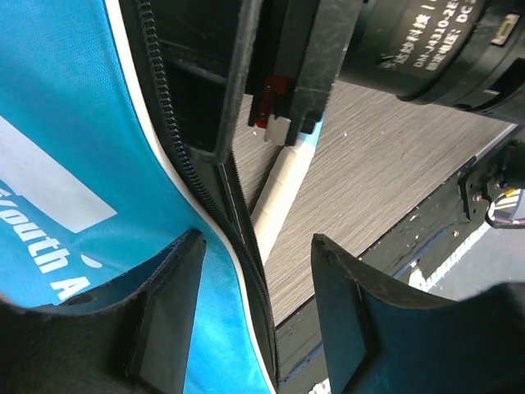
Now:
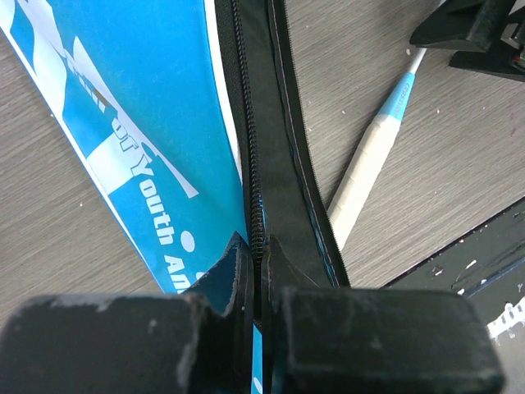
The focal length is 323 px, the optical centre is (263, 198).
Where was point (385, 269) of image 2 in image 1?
[294, 296]
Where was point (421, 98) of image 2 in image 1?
[331, 121]
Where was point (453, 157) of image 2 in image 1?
[356, 180]
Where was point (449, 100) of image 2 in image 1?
[355, 123]
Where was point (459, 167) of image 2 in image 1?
[361, 189]
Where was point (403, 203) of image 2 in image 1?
[311, 228]
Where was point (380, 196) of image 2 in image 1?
[290, 223]
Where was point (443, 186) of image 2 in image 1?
[347, 209]
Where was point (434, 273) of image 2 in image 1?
hidden
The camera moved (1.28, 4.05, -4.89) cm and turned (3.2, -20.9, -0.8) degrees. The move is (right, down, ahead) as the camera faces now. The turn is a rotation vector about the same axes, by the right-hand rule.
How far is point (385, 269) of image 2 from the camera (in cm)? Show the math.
Same point in image 1: (294, 296)
Lens distortion: small
With the camera's turn undone = (294, 296) rotated by (-3.2, 20.9, 0.8) degrees = (424, 330)
Shift in y = 330 − 269 = 61 px
Pixels from centre = 330 − 198 = 132 px
Depth = (focal length × move down − pixels from centre × move ahead) / shift = (323 × 4.05 − 132 × (-4.89)) / 61 = (1308.15 − (-645.48)) / 61 = 1953.63 / 61 = 32.0 cm
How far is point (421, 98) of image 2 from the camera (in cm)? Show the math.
Same point in image 1: (331, 121)
Lens distortion: small
With the camera's turn undone = (331, 121) rotated by (-3.2, 20.9, 0.8) degrees = (470, 131)
Shift in x = 470 − 421 = 49 px
Pixels from centre = 470 − 263 = 207 px
Depth = (focal length × move right − pixels from centre × move ahead) / shift = (323 × 1.28 − 207 × (-4.89)) / 49 = (413.44 − (-1012.23)) / 49 = 1425.67 / 49 = 29.1 cm
